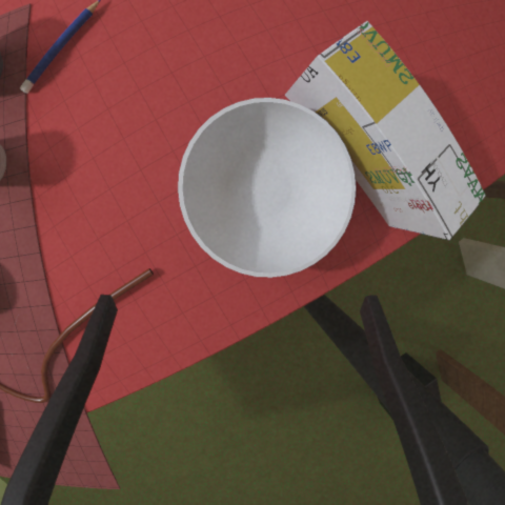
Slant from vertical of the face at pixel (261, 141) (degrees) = 55
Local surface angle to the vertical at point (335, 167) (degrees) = 24
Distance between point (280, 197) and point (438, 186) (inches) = 5.0
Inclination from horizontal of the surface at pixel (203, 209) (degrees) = 52
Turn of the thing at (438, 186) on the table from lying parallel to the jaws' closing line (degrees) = 48
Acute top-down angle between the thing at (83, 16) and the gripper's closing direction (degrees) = 51
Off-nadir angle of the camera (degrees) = 13
